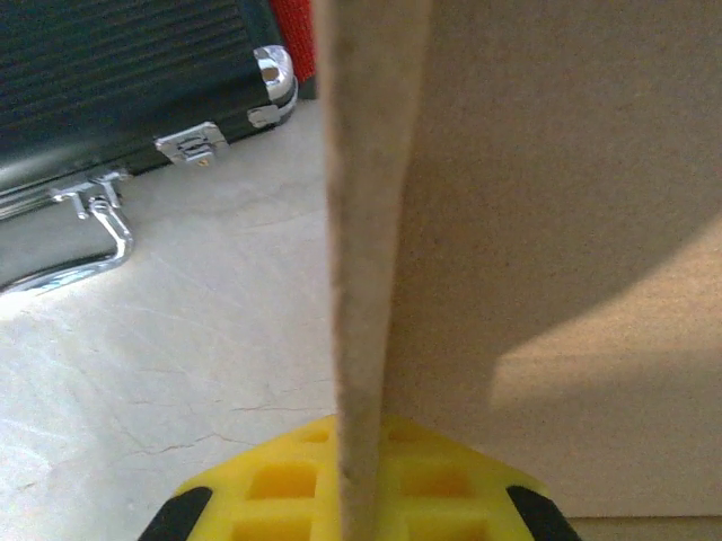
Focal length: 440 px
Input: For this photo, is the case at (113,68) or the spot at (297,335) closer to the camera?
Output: case at (113,68)
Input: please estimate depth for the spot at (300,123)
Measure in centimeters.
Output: 24.0
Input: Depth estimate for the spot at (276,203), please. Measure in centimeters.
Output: 23.9
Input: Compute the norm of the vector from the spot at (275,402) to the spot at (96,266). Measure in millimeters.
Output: 115
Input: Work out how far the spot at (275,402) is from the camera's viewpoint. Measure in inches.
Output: 9.4
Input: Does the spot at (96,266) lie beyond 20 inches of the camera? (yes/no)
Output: no
